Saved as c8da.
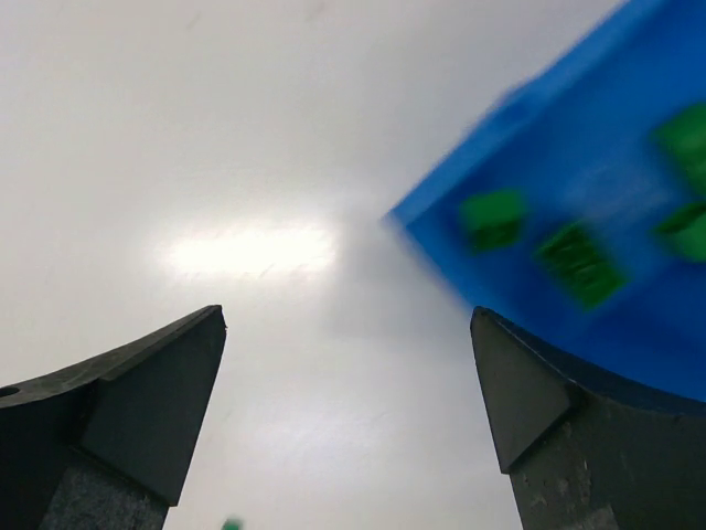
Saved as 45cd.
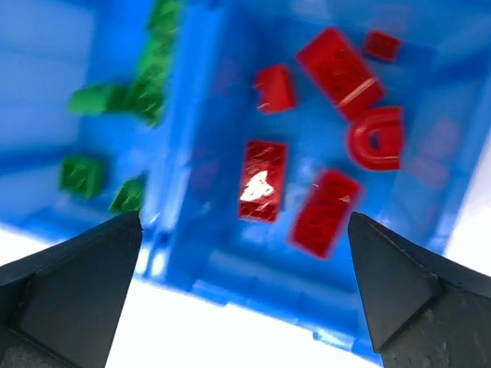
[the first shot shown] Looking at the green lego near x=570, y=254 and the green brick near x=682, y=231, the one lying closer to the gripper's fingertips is the green lego.
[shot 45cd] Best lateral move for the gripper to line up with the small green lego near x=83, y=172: left.
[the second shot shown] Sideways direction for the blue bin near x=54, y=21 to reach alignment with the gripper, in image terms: right.
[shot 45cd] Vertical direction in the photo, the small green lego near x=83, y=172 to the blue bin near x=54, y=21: up.
